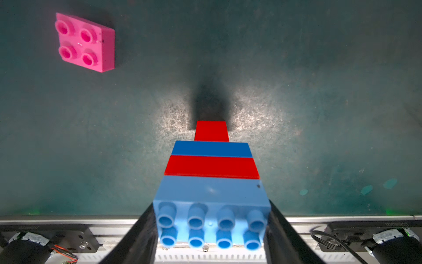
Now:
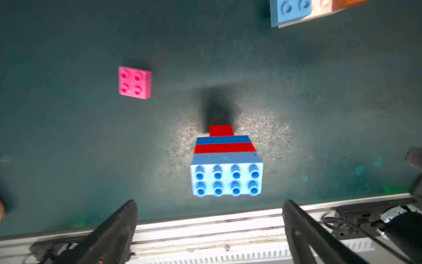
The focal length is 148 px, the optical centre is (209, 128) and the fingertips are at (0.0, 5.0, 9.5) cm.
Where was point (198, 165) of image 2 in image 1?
[166, 200]
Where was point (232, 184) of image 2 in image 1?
[219, 234]
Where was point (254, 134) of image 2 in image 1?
[255, 137]
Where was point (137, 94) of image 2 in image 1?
[89, 64]
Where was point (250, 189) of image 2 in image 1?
[246, 243]
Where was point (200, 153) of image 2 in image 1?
[173, 175]
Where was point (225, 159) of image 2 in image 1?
[212, 192]
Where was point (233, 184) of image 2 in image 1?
[220, 232]
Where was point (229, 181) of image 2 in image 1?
[215, 227]
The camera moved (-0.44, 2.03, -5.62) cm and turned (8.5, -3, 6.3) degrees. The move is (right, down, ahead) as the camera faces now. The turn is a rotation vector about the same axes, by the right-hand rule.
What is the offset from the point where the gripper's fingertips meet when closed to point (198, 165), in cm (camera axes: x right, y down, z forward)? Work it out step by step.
In image 1: (166, 200)
Lens distortion: small
Corrected for the turn = (166, 200) rotated by (-8.5, 3, -6.3) degrees = (181, 233)
Parallax in y = 233 - 165 = 68 px
Pixels from centre = 233 - 128 = 105 px
Depth = (focal length * move down - pixels from centre * move ahead) / parallax = (148 * 2.03 - 105 * (-5.62)) / 68 = (300.44 - (-590.1)) / 68 = 890.54 / 68 = 13.1 cm
Right of the camera ~ -1.0 cm
Down from the camera ~ 3.0 cm
Offset = (right, down, depth) - fingertips = (-1.0, 3.0, 13.1) - (0.0, 5.0, 9.5) = (-1.0, -2.0, 3.6) cm
Is that point where the fingertips would close? no
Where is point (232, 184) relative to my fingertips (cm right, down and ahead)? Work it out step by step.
In image 1: (219, 234)
Lens distortion: small
Corrected for the turn = (219, 234) rotated by (-8.5, 3, -6.3) degrees = (243, 270)
Parallax in y = 270 - 184 = 86 px
Pixels from centre = 270 - 128 = 142 px
Depth = (focal length * move down - pixels from centre * move ahead) / parallax = (148 * 2.03 - 142 * (-5.62)) / 86 = (300.44 - (-798.04)) / 86 = 1098.48 / 86 = 12.8 cm
Right of the camera ~ 2.0 cm
Down from the camera ~ 4.5 cm
Offset = (right, down, depth) - fingertips = (2.0, 4.5, 12.8) - (0.0, 5.0, 9.5) = (2.0, -0.5, 3.3) cm
Is that point where the fingertips would close? no
